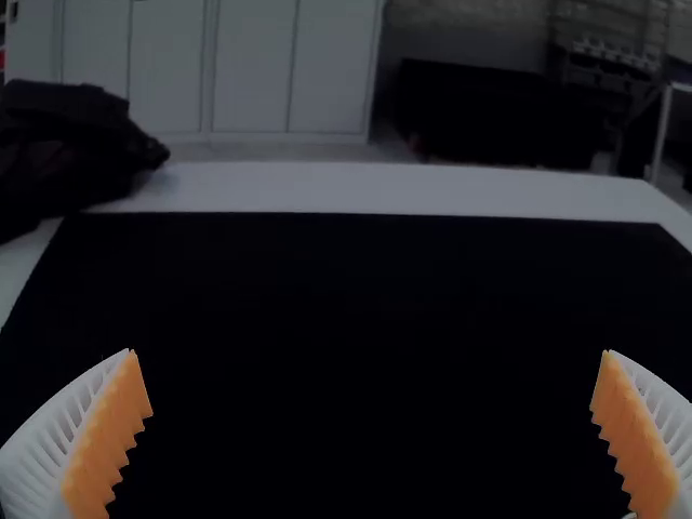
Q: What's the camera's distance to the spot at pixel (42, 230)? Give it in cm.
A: 74.0cm
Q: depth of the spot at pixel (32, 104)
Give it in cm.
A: 75.4cm
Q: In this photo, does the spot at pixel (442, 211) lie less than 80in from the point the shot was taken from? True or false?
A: true
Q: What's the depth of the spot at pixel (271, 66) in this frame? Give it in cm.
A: 332.2cm
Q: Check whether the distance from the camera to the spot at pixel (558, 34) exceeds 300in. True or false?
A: false
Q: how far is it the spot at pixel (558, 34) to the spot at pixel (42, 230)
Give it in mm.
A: 4108mm
